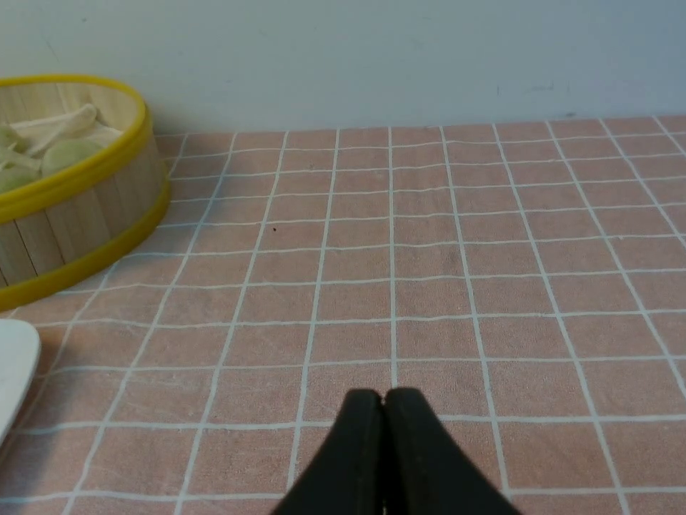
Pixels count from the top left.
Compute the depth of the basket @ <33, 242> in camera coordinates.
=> Depth: 16.0 inches.
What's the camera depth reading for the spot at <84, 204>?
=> Close to 16.6 inches.
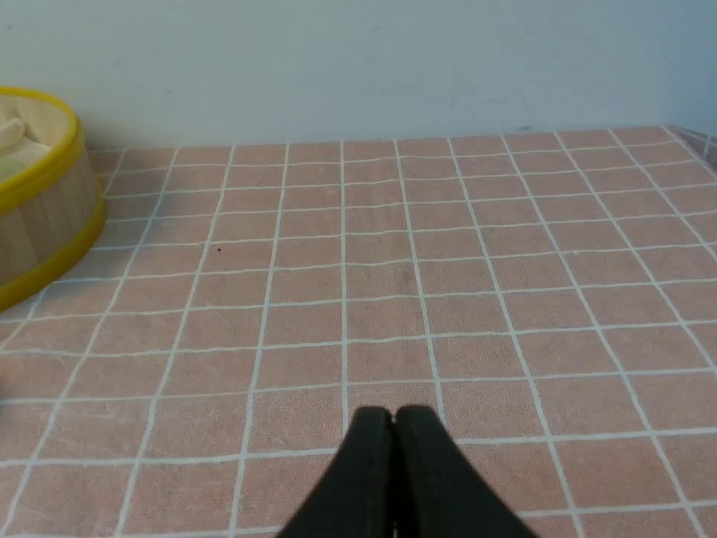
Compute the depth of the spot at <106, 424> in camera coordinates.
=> Depth: 13.0 inches.
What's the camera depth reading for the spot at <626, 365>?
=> Close to 13.6 inches.
